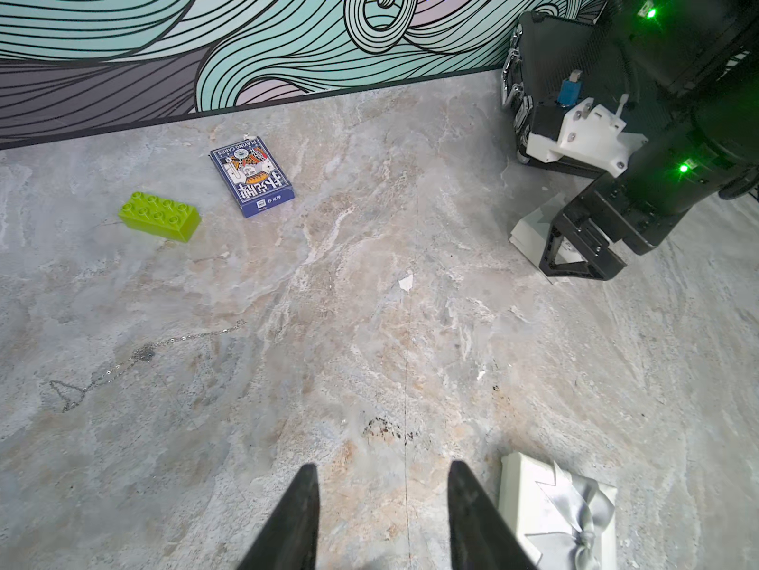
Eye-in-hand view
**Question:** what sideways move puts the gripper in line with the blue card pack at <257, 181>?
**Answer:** 13.9 cm to the left, roughly.

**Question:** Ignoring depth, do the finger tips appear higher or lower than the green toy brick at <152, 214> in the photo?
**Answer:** The finger tips are lower in the photo.

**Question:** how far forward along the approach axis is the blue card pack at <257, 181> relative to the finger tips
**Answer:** Approx. 30.7 cm.

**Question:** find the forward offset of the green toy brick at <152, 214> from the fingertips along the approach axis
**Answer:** Looks like 25.4 cm.

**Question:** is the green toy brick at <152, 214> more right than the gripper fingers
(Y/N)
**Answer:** N.

